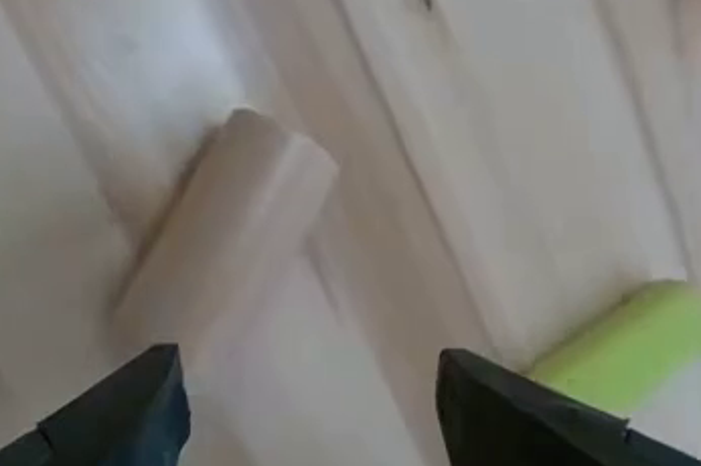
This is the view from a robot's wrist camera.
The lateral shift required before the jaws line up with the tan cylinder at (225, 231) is 0.02m left.
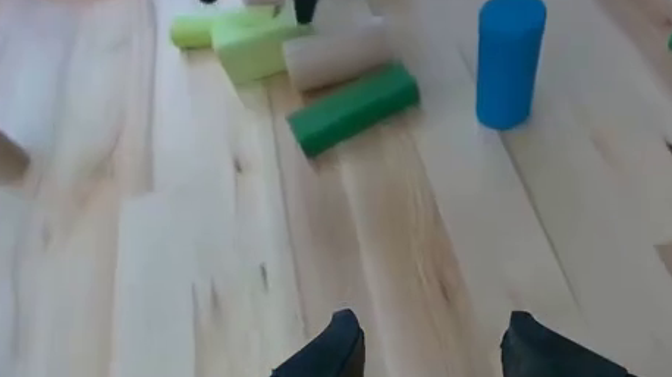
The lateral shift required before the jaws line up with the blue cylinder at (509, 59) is 0.05m right.
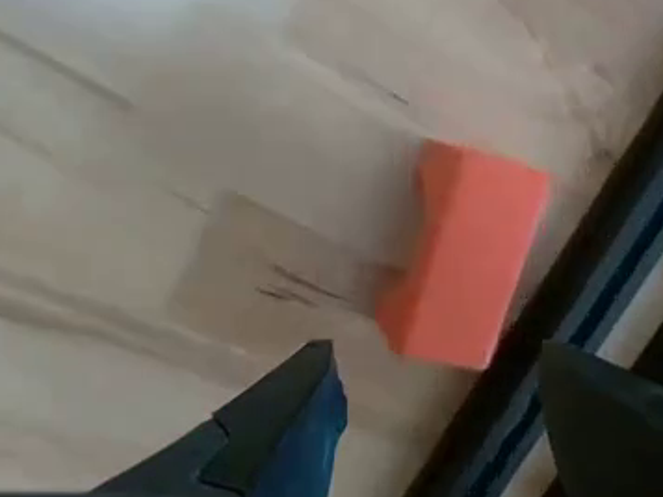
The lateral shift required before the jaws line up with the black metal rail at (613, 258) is 0.06m right.
